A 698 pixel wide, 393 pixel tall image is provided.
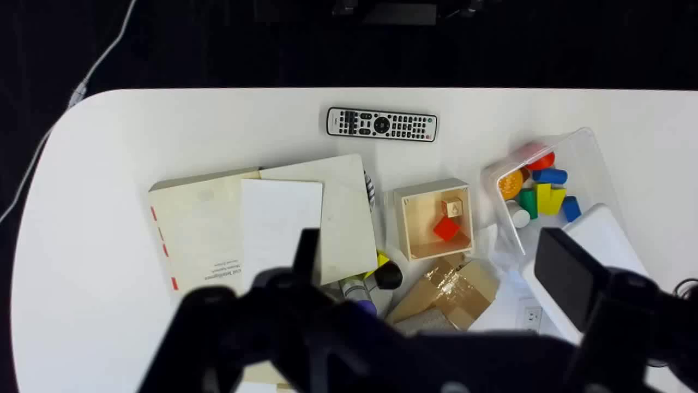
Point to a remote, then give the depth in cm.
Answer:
[381, 125], 73.2 cm

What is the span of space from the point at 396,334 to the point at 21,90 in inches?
67.36

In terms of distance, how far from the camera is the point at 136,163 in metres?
0.697

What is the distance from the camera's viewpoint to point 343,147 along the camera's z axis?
0.748m

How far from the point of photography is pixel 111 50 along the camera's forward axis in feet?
4.398

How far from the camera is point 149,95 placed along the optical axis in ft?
2.212

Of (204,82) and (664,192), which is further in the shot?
(204,82)

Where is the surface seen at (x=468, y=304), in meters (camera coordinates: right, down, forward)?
(0.239, 0.218, 0.818)

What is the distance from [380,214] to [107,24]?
1.185 metres

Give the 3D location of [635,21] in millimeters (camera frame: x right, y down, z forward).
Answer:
(1104, -690, 1559)

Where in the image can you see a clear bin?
(591, 159)

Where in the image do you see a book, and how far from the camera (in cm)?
(202, 229), 70.0 cm

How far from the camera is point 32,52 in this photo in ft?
4.310

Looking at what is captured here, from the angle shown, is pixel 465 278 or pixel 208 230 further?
pixel 465 278

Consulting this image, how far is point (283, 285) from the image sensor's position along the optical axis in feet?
0.372

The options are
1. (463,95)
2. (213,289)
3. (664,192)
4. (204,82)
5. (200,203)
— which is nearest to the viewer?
(213,289)

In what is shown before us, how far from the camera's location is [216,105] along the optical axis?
69.5cm

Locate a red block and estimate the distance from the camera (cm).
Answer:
(446, 228), 78.9 cm

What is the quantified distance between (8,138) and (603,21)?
7.189 feet

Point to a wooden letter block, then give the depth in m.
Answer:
(452, 207), 0.780 m

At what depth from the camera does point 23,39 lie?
1.303 metres

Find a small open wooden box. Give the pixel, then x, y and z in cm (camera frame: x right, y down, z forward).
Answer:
[403,223], at (9.7, 4.7, 74.9)

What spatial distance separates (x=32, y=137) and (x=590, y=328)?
5.674 ft
